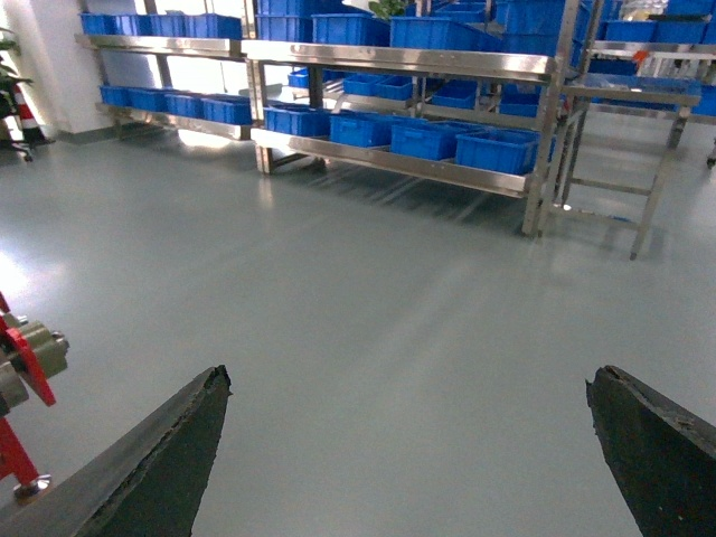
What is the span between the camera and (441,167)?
2439 mm

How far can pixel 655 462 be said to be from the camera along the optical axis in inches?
3.16

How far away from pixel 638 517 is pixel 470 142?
7.943 ft

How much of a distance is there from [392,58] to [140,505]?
2.583 metres

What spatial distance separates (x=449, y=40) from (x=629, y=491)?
2.514m

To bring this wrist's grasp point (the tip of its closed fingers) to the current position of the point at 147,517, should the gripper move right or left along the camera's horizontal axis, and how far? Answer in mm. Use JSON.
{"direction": "left", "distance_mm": 43}

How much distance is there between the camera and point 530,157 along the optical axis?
2.365 meters

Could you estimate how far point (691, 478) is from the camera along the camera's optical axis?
2.85 inches

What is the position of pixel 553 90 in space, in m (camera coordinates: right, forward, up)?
(0.859, 2.056, 0.859)

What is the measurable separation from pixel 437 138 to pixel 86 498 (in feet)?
8.364

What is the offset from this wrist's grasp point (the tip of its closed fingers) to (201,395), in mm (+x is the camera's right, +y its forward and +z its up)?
(-40, -16, 0)

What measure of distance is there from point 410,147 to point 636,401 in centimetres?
259.0

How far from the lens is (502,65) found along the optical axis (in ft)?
6.734

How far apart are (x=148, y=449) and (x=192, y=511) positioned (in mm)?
21

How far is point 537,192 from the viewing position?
235.7 centimetres

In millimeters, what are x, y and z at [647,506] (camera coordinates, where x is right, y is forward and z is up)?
(52, 82, -42)

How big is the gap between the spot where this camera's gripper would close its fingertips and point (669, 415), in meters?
0.050

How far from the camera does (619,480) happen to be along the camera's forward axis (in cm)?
8.8

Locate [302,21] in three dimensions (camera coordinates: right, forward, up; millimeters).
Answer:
(-375, 2660, 1517)

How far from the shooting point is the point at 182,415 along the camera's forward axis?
0.261 feet

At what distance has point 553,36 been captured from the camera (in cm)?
231.3
